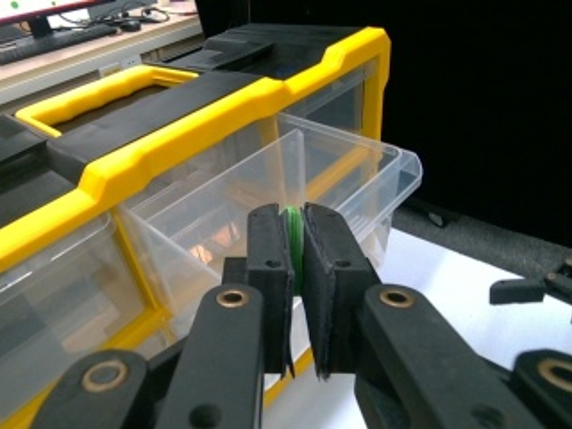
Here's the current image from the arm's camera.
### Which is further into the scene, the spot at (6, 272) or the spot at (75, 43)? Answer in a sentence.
Between the spot at (6, 272) and the spot at (75, 43), the object deeper in the scene is the spot at (75, 43).

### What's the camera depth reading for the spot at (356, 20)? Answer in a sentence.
The photo places the spot at (356, 20) at a depth of 116.2 cm.

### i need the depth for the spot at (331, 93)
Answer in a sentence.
In this image, the depth of the spot at (331, 93) is roughly 28.3 cm.

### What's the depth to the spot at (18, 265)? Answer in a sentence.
Judging by eye, the spot at (18, 265) is 14.9 cm from the camera.

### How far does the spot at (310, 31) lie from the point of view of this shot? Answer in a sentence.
Measured from the camera, the spot at (310, 31) is 33.4 cm away.

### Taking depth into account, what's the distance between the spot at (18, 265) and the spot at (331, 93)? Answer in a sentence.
A straight line from the spot at (18, 265) to the spot at (331, 93) would be 22.3 cm long.

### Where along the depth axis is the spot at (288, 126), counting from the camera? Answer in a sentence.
The distance between the lens and the spot at (288, 126) is 24.6 cm.

